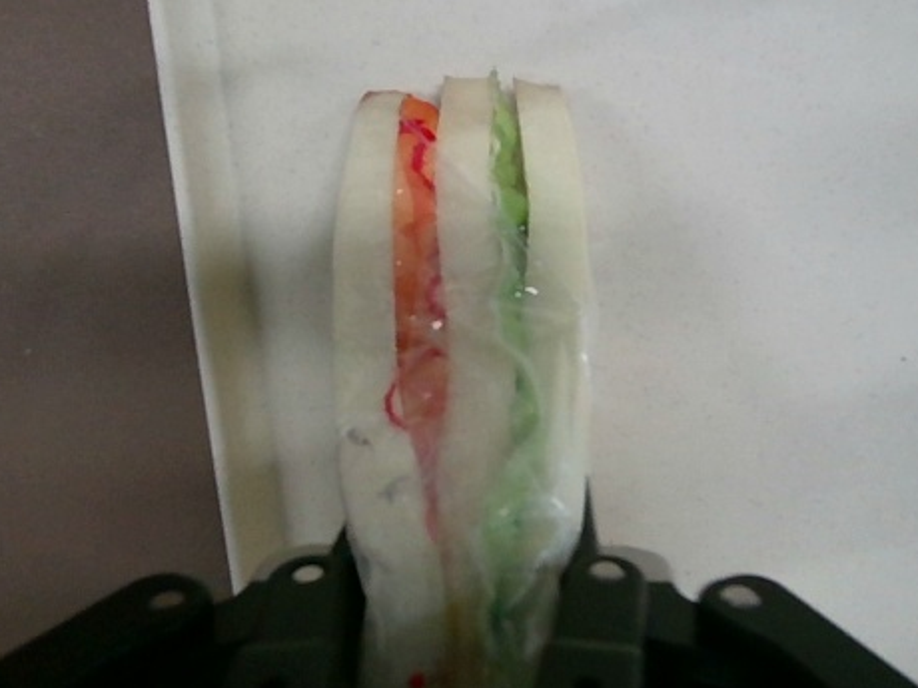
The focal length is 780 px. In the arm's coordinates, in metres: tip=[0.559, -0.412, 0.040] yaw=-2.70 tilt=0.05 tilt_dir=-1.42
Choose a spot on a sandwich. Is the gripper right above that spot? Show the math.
Sandwich: pixel (465, 411)
Spot straight below the gripper: (480, 511)
Offset right in the image: about 0.000 m
Offset up in the image: about 0.033 m
Image right, in the arm's axes = (cos(yaw), sin(yaw)) = (cos(-2.70), sin(-2.70)) = (-0.904, -0.427)
Image up, in the arm's axes = (-sin(yaw), cos(yaw)) = (0.427, -0.904)
Move = offset right * image right + offset up * image up = 0.000 * (-0.904, -0.427) + 0.033 * (0.427, -0.904) = (0.014, -0.030) m
Goal = tip + move = (0.559, -0.412) + (0.014, -0.030) = (0.573, -0.442) m
Distance to move = sqrt(0.014^2 + (-0.030)^2) = 0.033 m
Lined up (within 0.02 m)? 0.033 >= 0.02, so no
